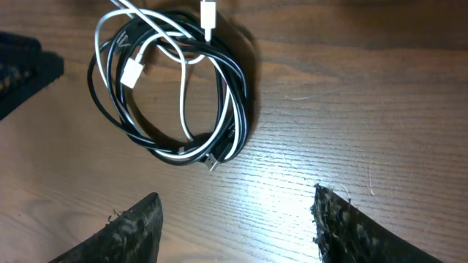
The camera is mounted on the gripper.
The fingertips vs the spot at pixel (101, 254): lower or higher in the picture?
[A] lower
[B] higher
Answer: B
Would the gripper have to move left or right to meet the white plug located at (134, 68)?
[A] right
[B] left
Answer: B
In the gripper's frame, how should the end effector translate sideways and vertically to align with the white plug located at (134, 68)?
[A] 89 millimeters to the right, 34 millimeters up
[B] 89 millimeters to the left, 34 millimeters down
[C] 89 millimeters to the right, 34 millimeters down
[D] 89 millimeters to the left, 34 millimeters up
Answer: D
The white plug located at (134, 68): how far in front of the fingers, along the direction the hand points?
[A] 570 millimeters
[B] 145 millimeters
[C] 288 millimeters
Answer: B
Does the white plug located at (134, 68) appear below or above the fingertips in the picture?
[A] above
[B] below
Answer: A
